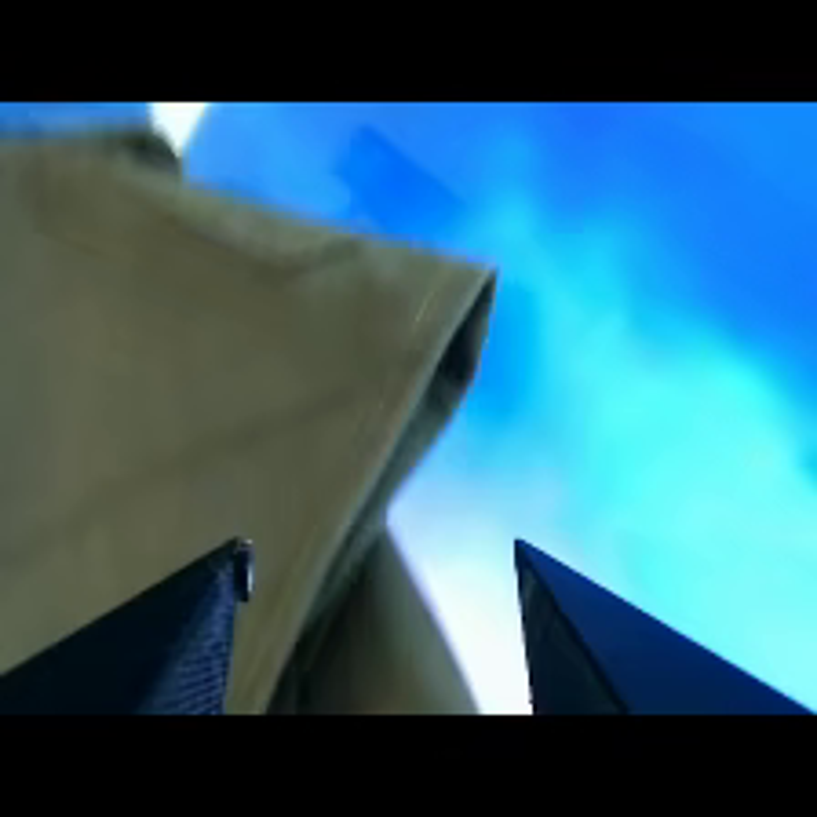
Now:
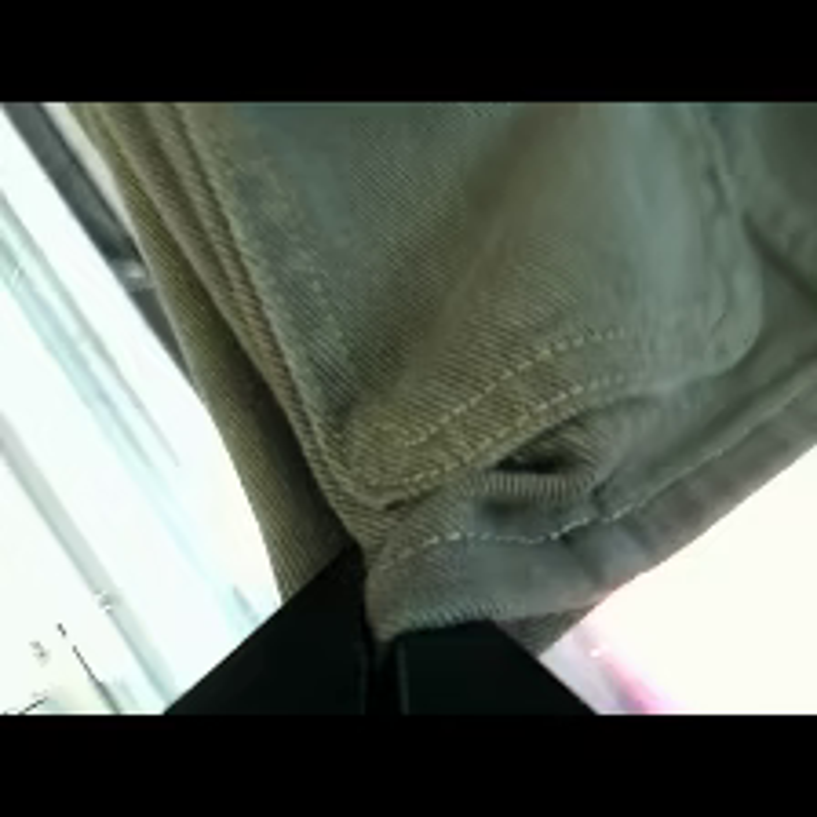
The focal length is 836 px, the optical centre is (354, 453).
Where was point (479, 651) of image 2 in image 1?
on the gripper
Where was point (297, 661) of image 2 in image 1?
on the gripper
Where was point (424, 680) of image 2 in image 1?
on the gripper
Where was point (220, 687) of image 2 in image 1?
on the gripper
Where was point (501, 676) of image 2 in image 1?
on the gripper
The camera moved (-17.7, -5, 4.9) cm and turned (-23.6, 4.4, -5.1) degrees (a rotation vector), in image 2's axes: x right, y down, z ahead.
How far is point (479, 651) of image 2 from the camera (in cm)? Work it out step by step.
In image 1: it moves with the camera, so can't triangulate
Depth by eye ≈ 11.6 cm
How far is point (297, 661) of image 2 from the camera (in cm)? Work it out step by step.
In image 1: it moves with the camera, so can't triangulate
Depth by eye ≈ 11.2 cm
